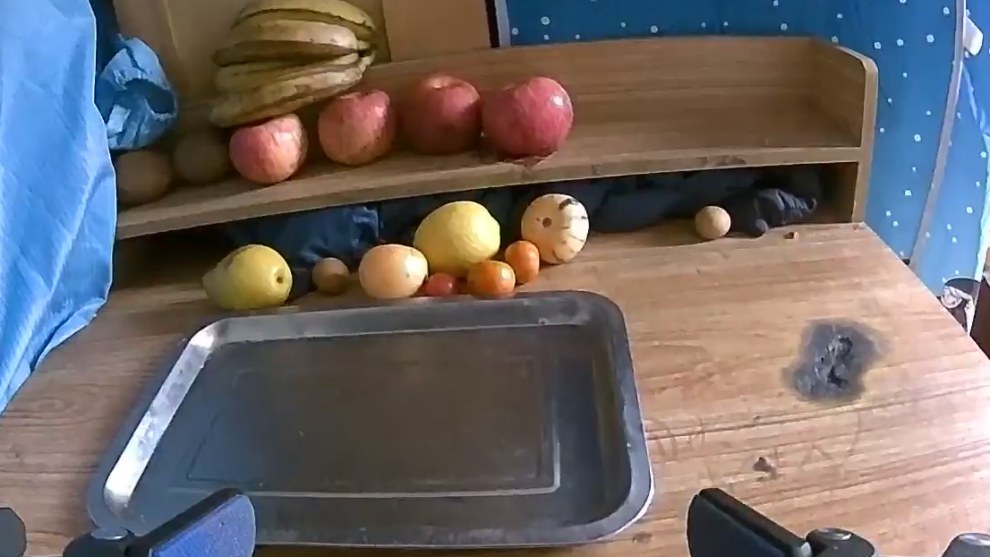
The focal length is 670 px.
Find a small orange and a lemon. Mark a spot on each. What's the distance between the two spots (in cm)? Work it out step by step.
Small orange: pixel (524, 260), depth ≈ 46.2 cm
Lemon: pixel (251, 279), depth ≈ 46.2 cm
Difference across the image ≈ 19.5 cm
Depth difference = 46.2 − 46.2 = 0.0 cm
Straight-line distance = √(difference across the image² + depth difference²) = √(19.5² + 0.0²) = 19.5 cm
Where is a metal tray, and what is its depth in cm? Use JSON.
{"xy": [430, 421], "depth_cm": 36.3}
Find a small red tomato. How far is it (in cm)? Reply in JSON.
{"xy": [440, 284], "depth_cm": 45.6}
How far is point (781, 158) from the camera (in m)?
0.462
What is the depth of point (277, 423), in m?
0.376
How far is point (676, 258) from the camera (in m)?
0.474
